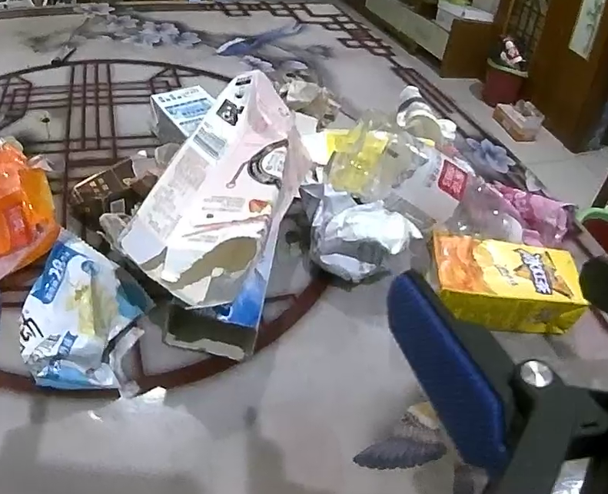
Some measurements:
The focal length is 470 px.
Q1. What depth does the camera see point (x=542, y=156) at (cm)? Round it.
A1. 216

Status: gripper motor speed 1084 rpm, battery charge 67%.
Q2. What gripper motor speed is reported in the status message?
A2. The reported gripper motor speed is 1084 rpm.

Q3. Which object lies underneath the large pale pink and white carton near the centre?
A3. A blue box

Q4. Is the spot @ (x=198, y=490) less than 10 cm out from the lens? Reply YES or NO.
A4. NO

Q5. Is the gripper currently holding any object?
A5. No, the gripper does not appear to be holding anything.

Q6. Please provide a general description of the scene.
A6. A pile of discarded packaging, including cartons, crumpled wrappers and clear plastic bottles, lies on a glossy patterned surface. Wooden furniture and a red pot are visible in the background. Part of a black gripper with a blue pad appears at the lower right.

